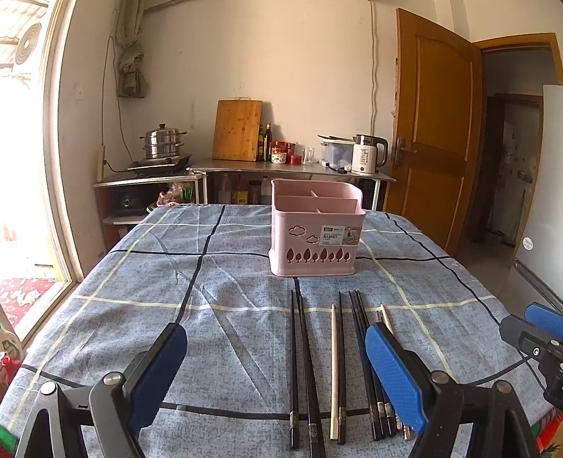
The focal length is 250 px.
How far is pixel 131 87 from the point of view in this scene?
140.0 cm

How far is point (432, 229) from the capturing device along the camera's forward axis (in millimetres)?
1672

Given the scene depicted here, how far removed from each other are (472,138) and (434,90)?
0.48 m

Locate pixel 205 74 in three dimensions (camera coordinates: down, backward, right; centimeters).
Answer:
(-112.9, -153.0, -53.3)

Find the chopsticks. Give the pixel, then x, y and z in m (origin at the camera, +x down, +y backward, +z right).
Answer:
(340,371), at (0.150, -0.235, 0.065)

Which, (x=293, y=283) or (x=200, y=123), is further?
(x=200, y=123)

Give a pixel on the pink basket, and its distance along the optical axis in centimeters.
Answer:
(316, 230), 39.3 centimeters

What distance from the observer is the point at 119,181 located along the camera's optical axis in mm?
1279

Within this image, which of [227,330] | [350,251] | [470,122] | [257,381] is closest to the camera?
[257,381]

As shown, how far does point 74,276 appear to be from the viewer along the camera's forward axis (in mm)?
1163

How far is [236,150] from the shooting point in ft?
5.51

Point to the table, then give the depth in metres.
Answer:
(115, 297), 0.318 metres

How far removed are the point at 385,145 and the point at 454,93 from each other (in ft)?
2.57

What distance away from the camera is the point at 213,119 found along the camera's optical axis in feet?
5.45

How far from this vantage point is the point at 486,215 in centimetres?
254.6

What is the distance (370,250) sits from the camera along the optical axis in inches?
20.05

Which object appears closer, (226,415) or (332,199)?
(226,415)

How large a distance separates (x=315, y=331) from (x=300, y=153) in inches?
64.25

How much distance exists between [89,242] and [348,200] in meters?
1.56

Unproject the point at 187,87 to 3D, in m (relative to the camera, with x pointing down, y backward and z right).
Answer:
(-1.046, -1.549, -0.665)
